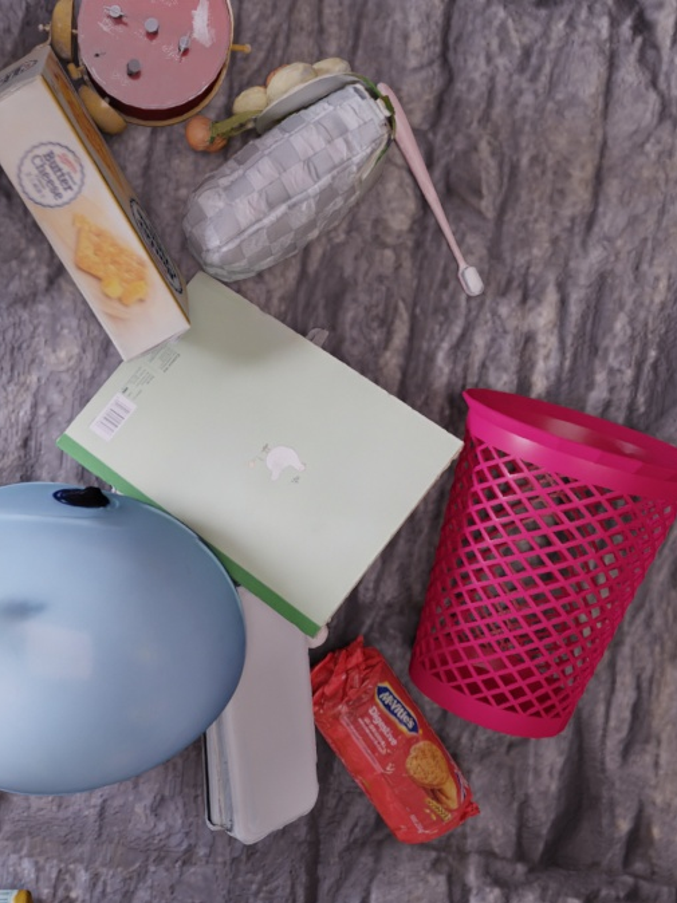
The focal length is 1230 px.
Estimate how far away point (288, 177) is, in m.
0.856
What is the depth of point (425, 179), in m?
0.953
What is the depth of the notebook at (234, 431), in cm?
91.6
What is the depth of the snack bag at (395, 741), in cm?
99.4
